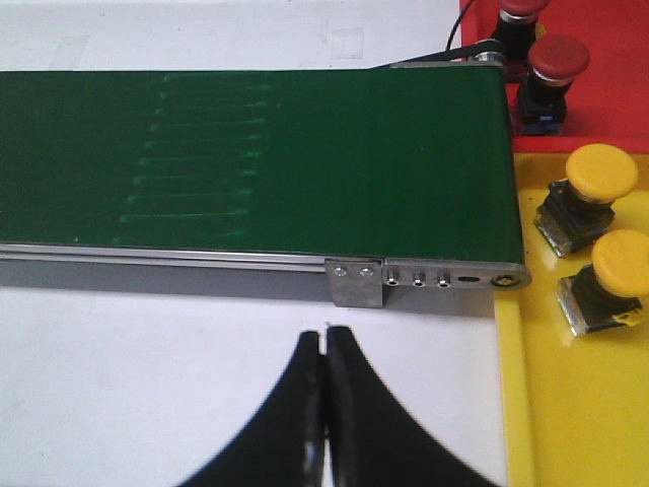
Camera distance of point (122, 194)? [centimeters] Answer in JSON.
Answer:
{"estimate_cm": 32.0}
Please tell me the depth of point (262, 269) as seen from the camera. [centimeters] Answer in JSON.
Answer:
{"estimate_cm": 30.0}
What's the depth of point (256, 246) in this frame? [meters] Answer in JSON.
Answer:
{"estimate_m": 0.291}
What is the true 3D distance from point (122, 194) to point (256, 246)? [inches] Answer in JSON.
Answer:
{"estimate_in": 3.9}
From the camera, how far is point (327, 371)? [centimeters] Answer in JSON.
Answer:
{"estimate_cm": 9.1}
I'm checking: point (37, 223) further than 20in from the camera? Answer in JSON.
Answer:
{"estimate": false}
